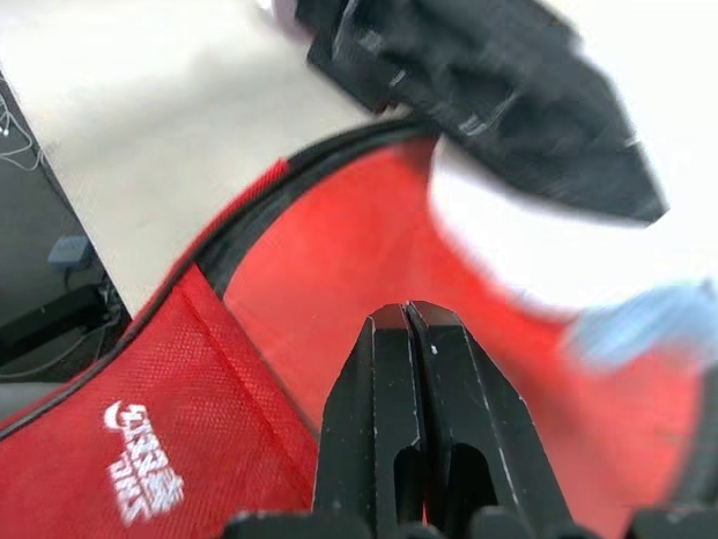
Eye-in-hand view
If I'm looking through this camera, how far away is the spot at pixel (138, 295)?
Around 17 centimeters.
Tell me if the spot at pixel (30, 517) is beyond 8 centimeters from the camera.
Yes.
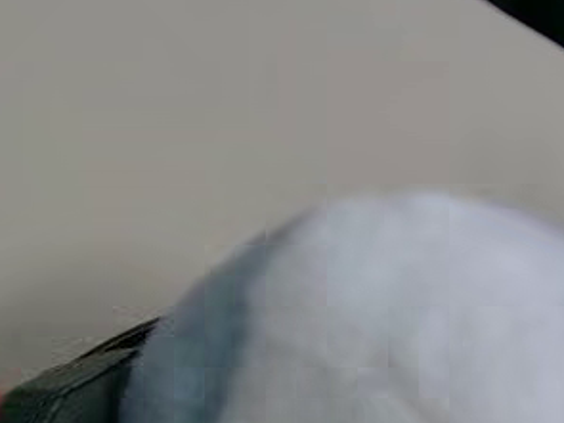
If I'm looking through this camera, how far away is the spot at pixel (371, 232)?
Around 9 centimeters.
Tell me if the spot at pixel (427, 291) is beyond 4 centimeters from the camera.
Yes.
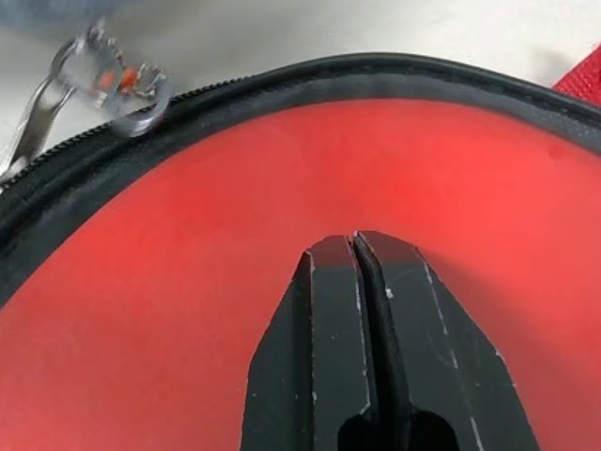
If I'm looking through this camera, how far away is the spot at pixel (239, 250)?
Around 11 centimeters.
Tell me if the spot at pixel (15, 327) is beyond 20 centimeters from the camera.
No.
